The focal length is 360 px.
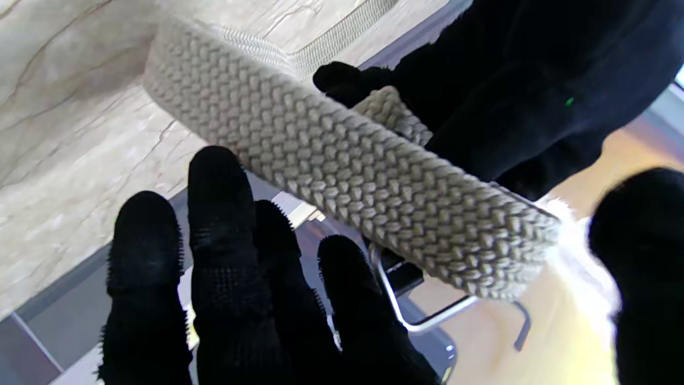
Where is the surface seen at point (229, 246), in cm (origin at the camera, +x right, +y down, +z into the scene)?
(-3.0, 1.5, 9.3)

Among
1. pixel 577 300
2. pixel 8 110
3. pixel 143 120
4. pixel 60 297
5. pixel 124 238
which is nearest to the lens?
pixel 124 238

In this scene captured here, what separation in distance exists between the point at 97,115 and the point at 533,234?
0.256m

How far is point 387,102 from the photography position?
0.454ft

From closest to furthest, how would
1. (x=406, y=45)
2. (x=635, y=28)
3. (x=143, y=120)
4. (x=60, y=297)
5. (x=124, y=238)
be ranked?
(x=124, y=238)
(x=635, y=28)
(x=143, y=120)
(x=60, y=297)
(x=406, y=45)

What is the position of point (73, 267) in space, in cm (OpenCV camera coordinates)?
(-29.4, 8.2, 36.7)

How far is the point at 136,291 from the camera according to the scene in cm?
8.9

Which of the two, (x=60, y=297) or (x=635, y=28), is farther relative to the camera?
(x=60, y=297)

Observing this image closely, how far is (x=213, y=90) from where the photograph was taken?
0.366ft

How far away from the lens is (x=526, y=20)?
119 millimetres

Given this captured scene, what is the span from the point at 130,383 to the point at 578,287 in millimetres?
613

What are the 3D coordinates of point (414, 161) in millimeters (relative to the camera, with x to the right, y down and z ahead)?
(20, -8, 102)

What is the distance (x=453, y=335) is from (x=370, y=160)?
416 millimetres

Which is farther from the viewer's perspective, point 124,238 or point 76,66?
point 76,66

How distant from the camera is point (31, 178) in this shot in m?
0.222

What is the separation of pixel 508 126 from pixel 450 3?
0.874 m

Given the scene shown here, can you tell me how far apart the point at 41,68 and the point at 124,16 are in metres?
0.050

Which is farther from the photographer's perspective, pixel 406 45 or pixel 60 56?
pixel 406 45

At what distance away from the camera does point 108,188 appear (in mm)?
306

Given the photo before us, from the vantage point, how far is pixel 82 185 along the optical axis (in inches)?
10.71

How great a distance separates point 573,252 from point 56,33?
0.661 m

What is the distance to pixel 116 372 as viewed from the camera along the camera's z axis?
0.083 metres

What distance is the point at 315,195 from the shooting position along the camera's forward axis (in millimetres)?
107
